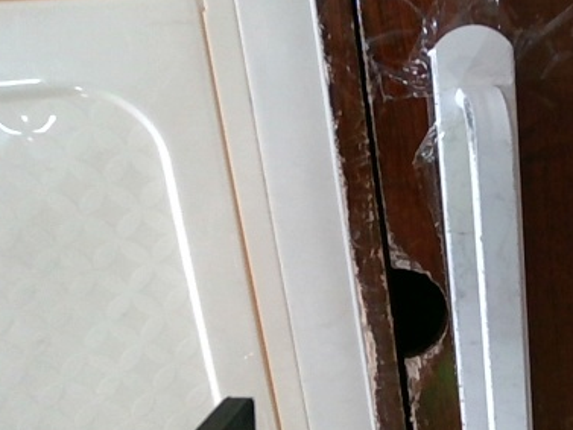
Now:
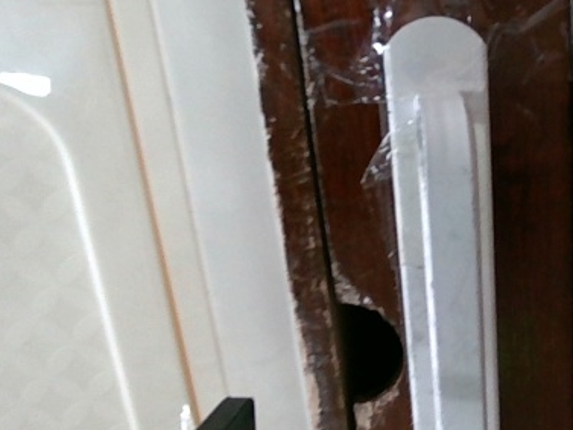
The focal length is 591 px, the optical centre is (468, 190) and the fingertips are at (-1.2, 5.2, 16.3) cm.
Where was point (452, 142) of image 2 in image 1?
[495, 120]
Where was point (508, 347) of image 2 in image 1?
[535, 303]
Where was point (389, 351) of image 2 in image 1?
[435, 310]
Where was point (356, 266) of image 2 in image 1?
[407, 236]
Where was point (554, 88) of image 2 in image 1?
[567, 81]
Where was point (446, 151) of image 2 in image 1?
[490, 126]
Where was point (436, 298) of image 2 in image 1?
[484, 249]
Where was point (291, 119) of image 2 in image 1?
[354, 112]
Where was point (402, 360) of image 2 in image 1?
[446, 317]
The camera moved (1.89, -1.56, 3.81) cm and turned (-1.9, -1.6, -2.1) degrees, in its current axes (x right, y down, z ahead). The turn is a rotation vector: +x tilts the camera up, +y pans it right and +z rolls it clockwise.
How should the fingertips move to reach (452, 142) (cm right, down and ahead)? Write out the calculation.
Same point in image 1: (495, 120)
Lens distortion: small
With the camera's turn undone = (495, 120) rotated by (1.9, 1.6, 2.1) degrees = (515, 101)
Shift in x = 515 - 452 = 63 px
Pixels from centre = 515 - 468 = 47 px
Depth = (focal length * move right - pixels from centre * move ahead) / shift = (591 * 1.89 - 47 * 3.81) / 63 = (1116.99 - 179.07) / 63 = 937.92 / 63 = 14.9 cm
Right of the camera = (x - centre x) * depth / focal length = (452 - 468) * 14.9 / 591 = -0.4 cm
Down from the camera = (y - centre y) * depth / focal length = (142 - 190) * 14.9 / 591 = -1.2 cm
From the fingertips = (right, down, depth) - fingertips = (-0.4, -1.2, 14.9) - (-1.2, 5.2, 16.3) = (0.8, -6.4, -1.4) cm
Between the fingers? no
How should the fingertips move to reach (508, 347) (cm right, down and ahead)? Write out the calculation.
Same point in image 1: (535, 303)
Lens distortion: small
With the camera's turn undone = (535, 303) rotated by (1.9, 1.6, 2.1) degrees = (548, 286)
Shift in y = 286 - 347 = -61 px
Pixels from centre = 286 - 190 = 96 px
Depth = (focal length * move down - pixels from centre * move ahead) / shift = (591 * (-1.56) - 96 * 3.81) / (-61) = (-921.96 - 365.76) / (-61) = -1287.72 / (-61) = 21.1 cm
Right of the camera = (x - centre x) * depth / focal length = (508 - 468) * 21.1 / 591 = 1.4 cm
Down from the camera = (y - centre y) * depth / focal length = (347 - 190) * 21.1 / 591 = 5.6 cm
From the fingertips = (right, down, depth) - fingertips = (1.4, 5.6, 21.1) - (-1.2, 5.2, 16.3) = (2.6, 0.4, 4.8) cm
Between the fingers? no
